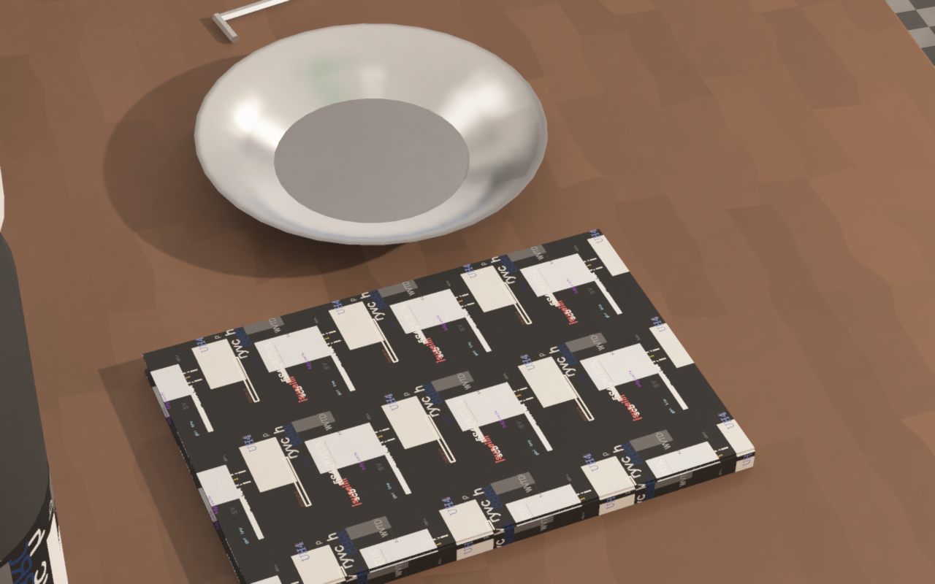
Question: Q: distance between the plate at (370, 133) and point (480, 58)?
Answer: Best guess: 2.5 inches.

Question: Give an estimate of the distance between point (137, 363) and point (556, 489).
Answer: It comes to 7.2 inches.

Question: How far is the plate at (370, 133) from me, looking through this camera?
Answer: Looks like 39.3 inches.

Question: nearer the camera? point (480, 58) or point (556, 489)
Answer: Going with point (556, 489).

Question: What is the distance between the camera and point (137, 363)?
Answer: Looks like 35.2 inches.

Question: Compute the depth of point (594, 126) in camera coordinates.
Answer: 39.9 inches or so.

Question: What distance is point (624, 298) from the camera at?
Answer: Looks like 36.0 inches.

